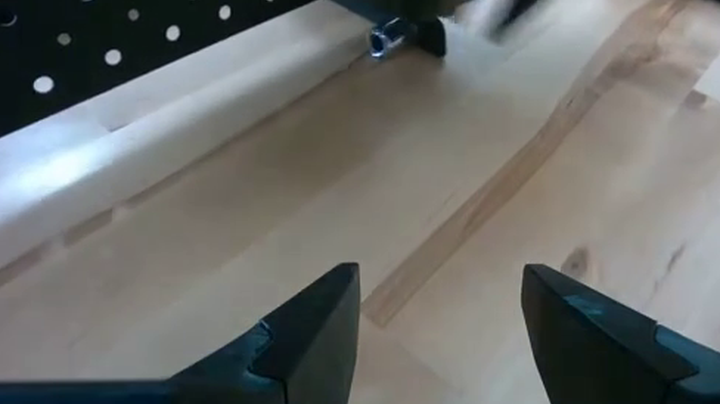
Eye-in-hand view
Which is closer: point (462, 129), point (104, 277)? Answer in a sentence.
Depth-wise, of point (462, 129) and point (104, 277), the nearer is point (104, 277).
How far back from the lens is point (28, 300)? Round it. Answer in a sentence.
The range from the camera to point (28, 300) is 16cm.
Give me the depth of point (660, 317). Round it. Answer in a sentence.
Measured from the camera, point (660, 317) is 16cm away.
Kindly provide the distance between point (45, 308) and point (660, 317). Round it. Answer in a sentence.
Point (45, 308) and point (660, 317) are 20cm apart.
